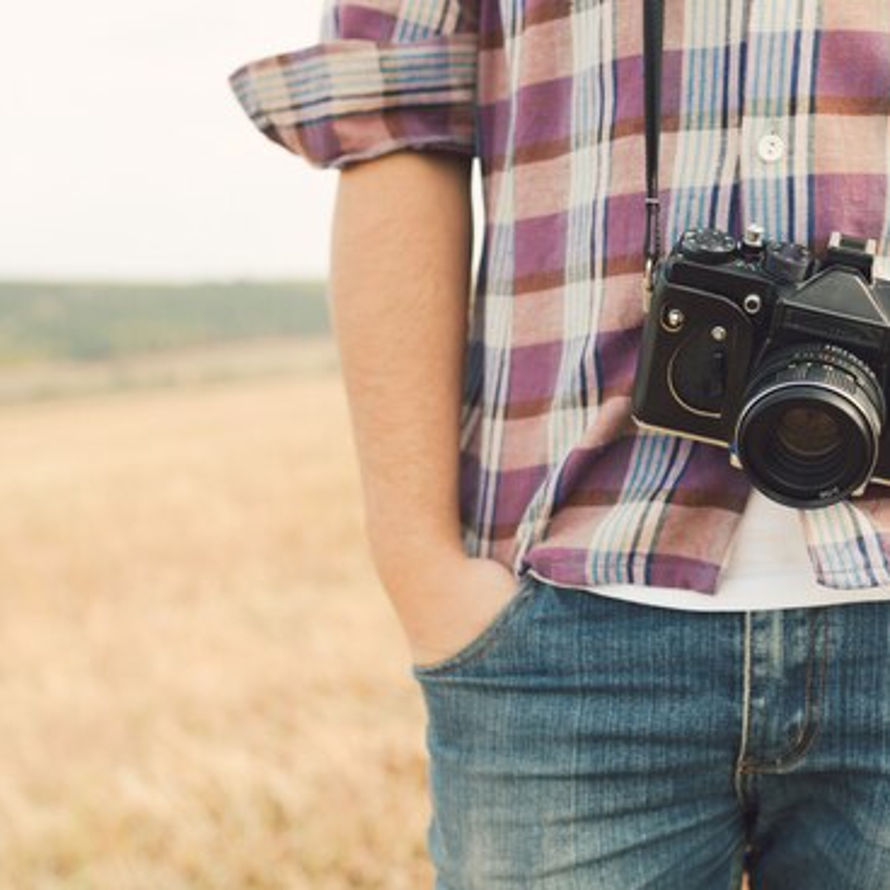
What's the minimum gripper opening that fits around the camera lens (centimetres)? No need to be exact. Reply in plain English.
Close to 6 cm.
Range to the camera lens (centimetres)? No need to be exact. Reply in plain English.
It's roughly 86 cm from the lens.
